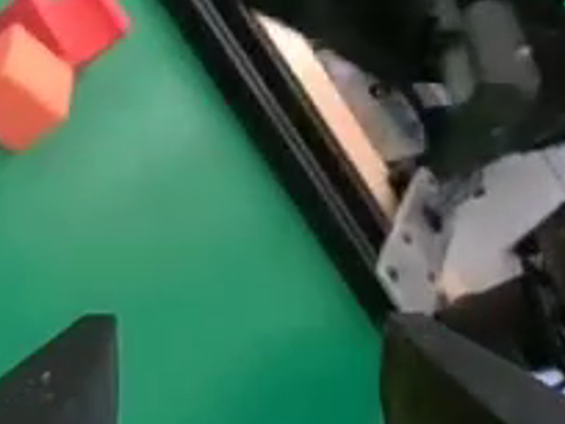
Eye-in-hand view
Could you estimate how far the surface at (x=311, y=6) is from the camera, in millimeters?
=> 336 mm from the camera.
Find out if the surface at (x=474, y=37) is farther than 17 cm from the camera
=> yep
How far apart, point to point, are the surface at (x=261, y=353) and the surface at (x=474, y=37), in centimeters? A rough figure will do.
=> Just about 18 cm.
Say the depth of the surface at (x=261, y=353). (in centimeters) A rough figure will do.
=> Maybe 42 cm.
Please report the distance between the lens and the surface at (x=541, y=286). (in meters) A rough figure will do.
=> About 0.53 m from the camera.
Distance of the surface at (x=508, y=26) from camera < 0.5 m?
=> yep
